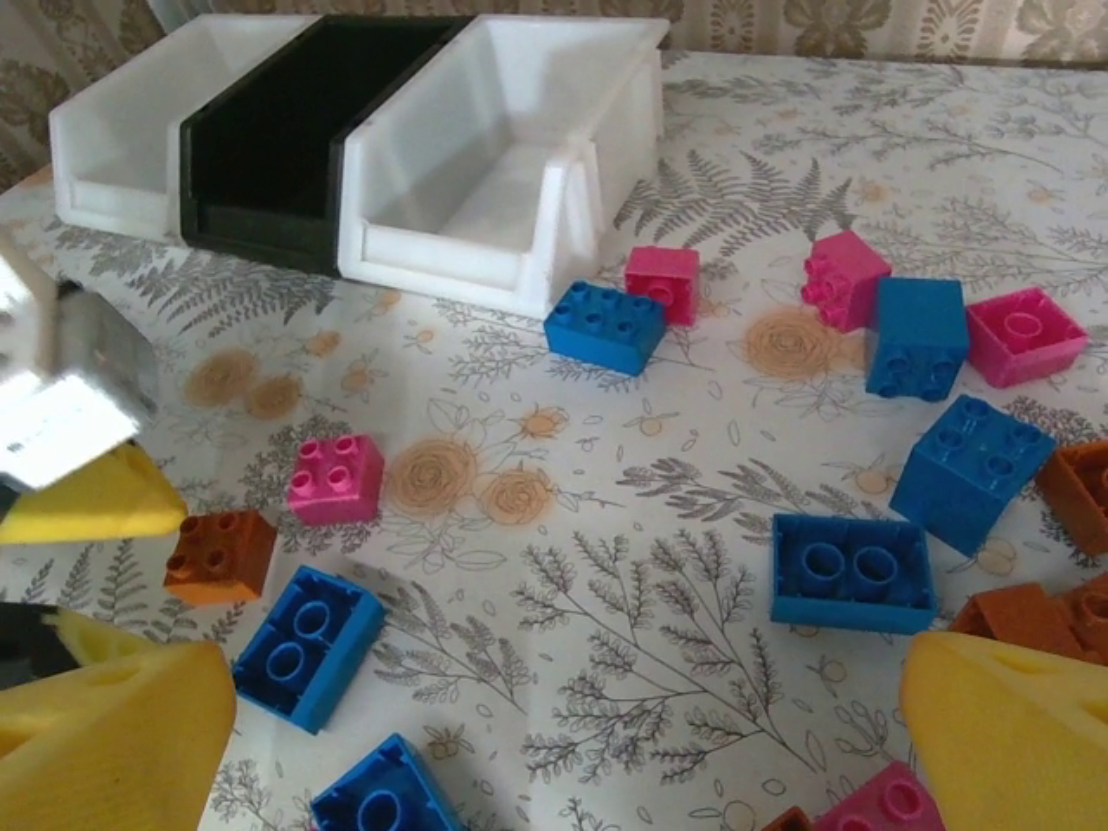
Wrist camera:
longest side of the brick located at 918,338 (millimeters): 48
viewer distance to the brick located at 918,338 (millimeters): 257
